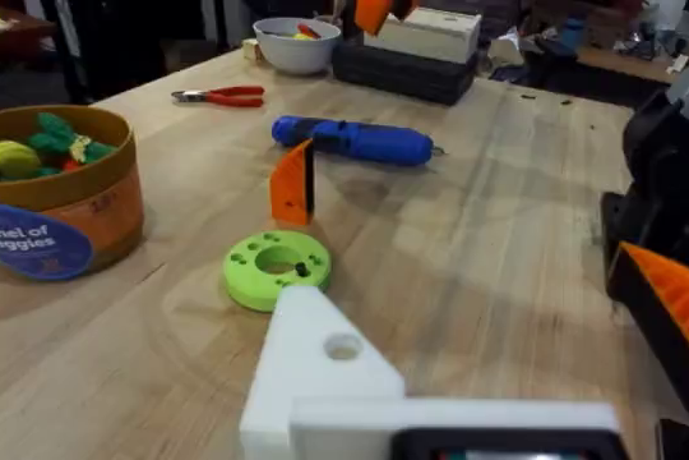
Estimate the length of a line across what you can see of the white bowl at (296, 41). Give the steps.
Actual size ≈ 12.8 cm
Edge pixels: (259, 46), (334, 46)
Apparent size = 334 − 259 = 75 px
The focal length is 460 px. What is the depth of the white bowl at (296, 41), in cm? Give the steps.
Distance from the camera = focal length × actual size ÷ apparent size = 460 × 12.8 ÷ 75 = 78.5 cm
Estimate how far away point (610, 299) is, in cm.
42.8
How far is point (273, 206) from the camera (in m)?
0.468
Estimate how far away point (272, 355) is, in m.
0.127
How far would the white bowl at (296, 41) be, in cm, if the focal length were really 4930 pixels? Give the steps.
Distance from the camera = focal length × actual size ÷ apparent size = 4930 × 12.8 ÷ 75 = 841.4 cm
